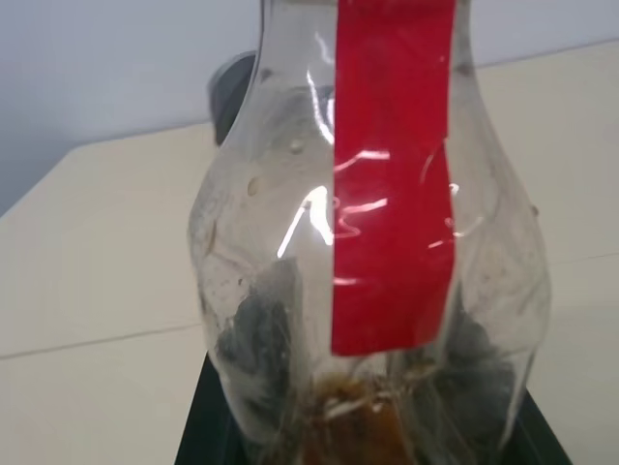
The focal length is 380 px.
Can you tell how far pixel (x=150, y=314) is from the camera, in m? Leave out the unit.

0.233

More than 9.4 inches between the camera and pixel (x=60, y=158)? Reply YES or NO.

YES

